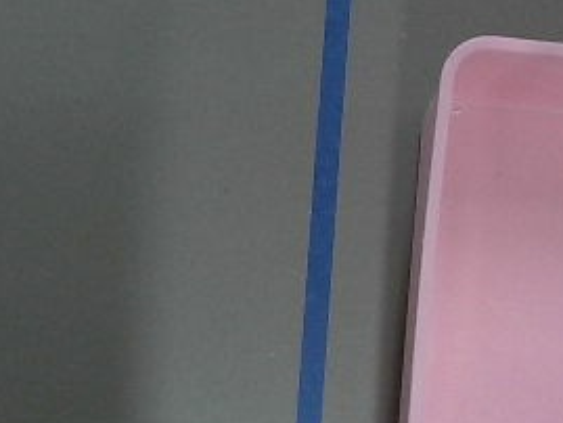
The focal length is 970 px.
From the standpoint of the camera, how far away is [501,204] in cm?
39.3

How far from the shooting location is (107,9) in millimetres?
394

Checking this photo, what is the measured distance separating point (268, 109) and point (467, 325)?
120 mm

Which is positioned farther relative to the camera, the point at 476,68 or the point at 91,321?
the point at 91,321

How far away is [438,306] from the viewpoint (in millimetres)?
393

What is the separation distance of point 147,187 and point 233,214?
0.118 feet

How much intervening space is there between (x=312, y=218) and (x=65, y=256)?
99 millimetres

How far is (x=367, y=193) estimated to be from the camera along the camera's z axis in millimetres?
395

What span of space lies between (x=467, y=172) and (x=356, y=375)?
0.094 m

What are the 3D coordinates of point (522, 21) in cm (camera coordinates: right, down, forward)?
(10.0, -7.9, 39.3)

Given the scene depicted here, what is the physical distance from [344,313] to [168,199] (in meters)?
0.085

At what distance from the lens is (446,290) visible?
39.3 centimetres

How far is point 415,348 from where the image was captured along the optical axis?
0.317 metres

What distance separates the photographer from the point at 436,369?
39.4 centimetres

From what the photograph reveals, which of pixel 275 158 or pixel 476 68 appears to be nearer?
pixel 476 68

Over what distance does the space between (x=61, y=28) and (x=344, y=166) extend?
12.7 cm

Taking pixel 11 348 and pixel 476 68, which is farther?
pixel 11 348

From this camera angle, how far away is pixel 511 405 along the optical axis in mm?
395

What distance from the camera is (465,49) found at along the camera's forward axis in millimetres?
292

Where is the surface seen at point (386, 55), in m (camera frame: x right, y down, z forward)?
(0.043, -0.064, 0.394)

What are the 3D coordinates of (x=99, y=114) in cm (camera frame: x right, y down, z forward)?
(-7.3, -3.9, 39.5)
